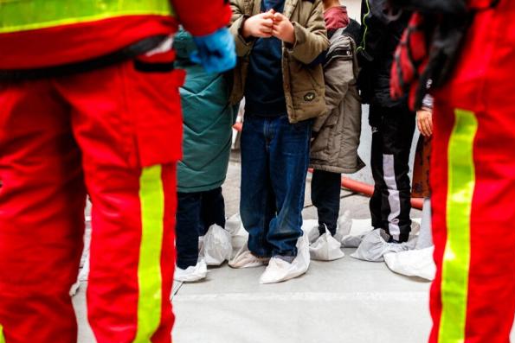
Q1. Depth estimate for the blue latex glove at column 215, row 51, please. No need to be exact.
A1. 248 centimetres

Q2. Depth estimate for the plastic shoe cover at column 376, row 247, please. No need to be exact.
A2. 365 centimetres

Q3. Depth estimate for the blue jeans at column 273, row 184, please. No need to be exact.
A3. 353 centimetres

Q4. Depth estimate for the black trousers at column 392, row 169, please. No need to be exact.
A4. 367 centimetres

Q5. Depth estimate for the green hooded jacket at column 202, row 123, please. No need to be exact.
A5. 339 centimetres

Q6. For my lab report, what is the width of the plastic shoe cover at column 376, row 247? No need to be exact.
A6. 13 centimetres

